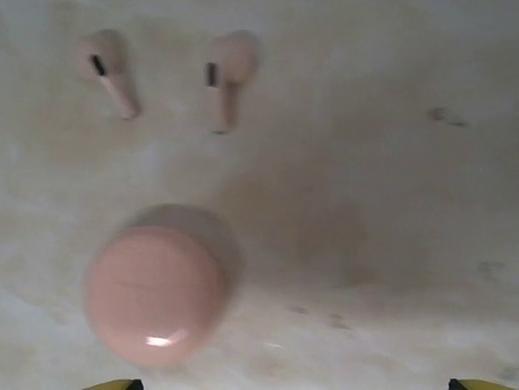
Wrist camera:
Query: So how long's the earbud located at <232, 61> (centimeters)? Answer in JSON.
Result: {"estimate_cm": 3.8}
